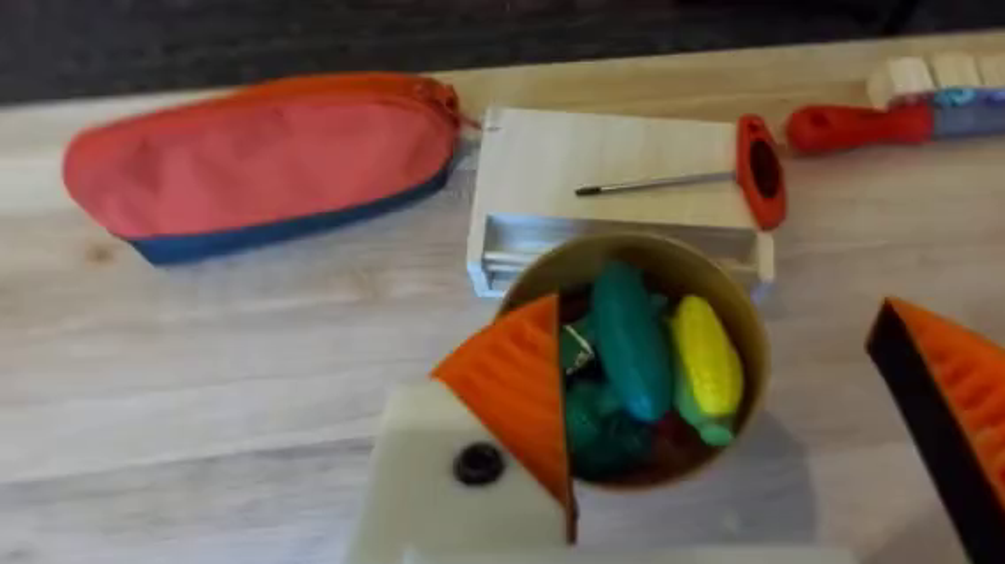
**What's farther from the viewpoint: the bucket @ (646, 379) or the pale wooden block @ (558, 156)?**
pale wooden block

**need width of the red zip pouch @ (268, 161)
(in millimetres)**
103

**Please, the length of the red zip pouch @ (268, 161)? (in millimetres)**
254

